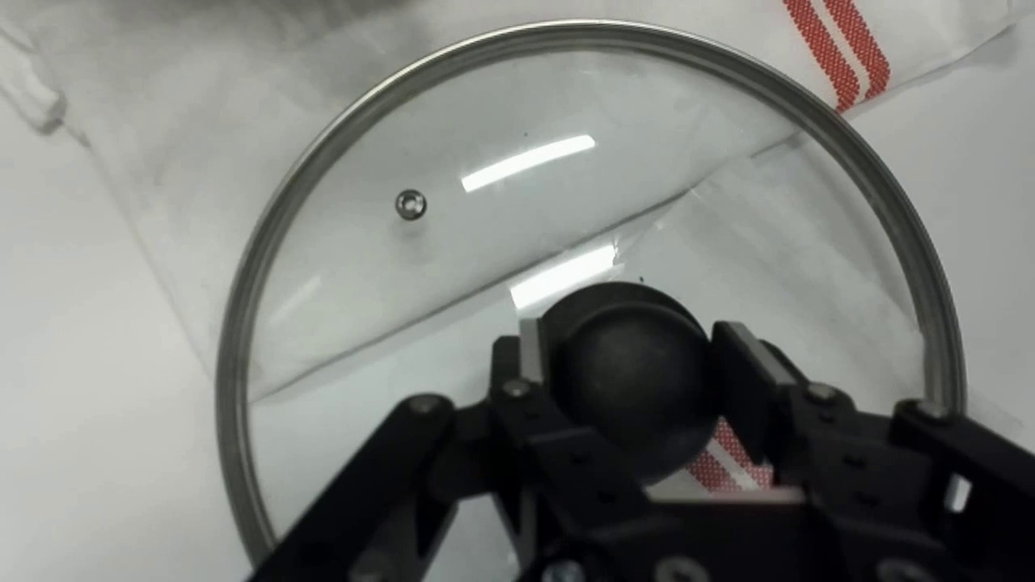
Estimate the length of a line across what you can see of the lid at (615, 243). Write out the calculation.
Actual size ≈ 24.3 cm
Opposite edges: (223, 327), (896, 184)
Apparent size = √((896 − 223)² + (327 − 184)²) = 688 px
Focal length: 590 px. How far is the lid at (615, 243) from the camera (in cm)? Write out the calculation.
Distance = focal length × actual size / apparent size = 590 × 24.3 / 688 = 20.8 cm
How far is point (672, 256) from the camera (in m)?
0.222
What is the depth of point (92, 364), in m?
0.206
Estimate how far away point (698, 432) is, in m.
0.157
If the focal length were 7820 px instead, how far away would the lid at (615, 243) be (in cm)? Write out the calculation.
Distance = focal length × actual size / apparent size = 7820 × 24.3 / 688 = 276.2 cm
